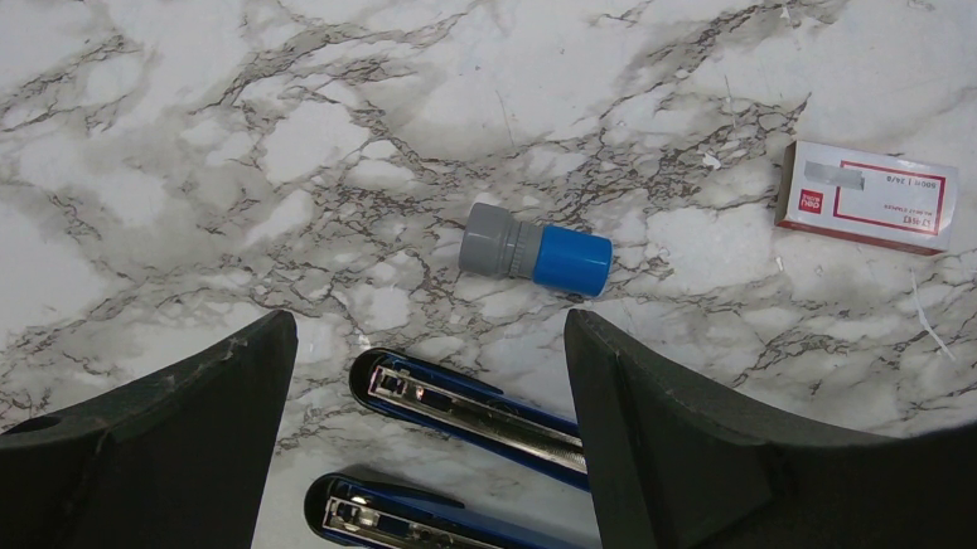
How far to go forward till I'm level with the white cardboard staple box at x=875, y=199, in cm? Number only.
9.0
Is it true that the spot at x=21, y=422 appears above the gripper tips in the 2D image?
no
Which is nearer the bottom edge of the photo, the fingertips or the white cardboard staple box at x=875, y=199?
the fingertips
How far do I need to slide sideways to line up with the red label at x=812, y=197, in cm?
16.7 to the right
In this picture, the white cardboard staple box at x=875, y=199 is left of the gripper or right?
right
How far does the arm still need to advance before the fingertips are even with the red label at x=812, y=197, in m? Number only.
0.093
